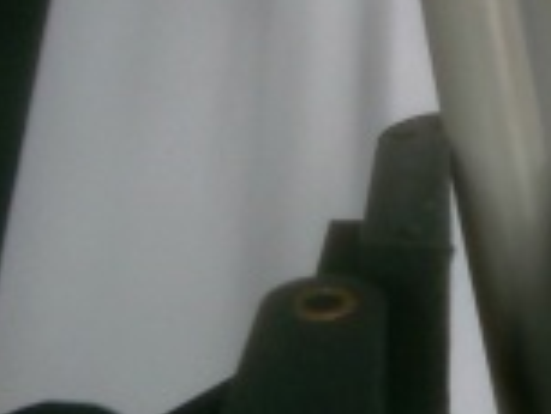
Input: So how far away from us is the spot at [232, 253] in this picture, in inches?
Output: Approximately 7 inches.
Input: The spot at [412, 174] to the spot at [232, 253], how far, in inches?
Output: Approximately 4 inches.
Input: What's the spatial distance between the spot at [340, 135] and the spot at [167, 304], in inches?
Output: Approximately 2 inches.
Input: How far away does the spot at [531, 286] sit from the point where this was shot, in inches?
Output: Approximately 3 inches.
Input: What's the depth to the spot at [167, 304], in inches?
Output: Approximately 7 inches.
